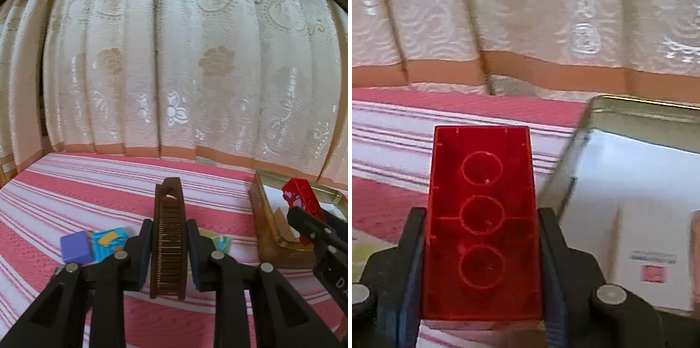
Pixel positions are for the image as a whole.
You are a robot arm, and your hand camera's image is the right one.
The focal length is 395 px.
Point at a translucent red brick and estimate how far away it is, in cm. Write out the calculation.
Location: (479, 227)
Edges: (425, 224), (538, 225)
Size in pixels = √((538 − 425)² + (225 − 224)²) = 113 px
Real size ≈ 3.2 cm
Distance = focal length × real size ÷ size in pixels = 395 × 3.2 ÷ 113 = 11.2 cm
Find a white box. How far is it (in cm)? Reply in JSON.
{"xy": [650, 253], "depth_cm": 17.8}
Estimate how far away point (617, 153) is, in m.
0.29
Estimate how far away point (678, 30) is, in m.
0.33
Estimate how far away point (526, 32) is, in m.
0.39
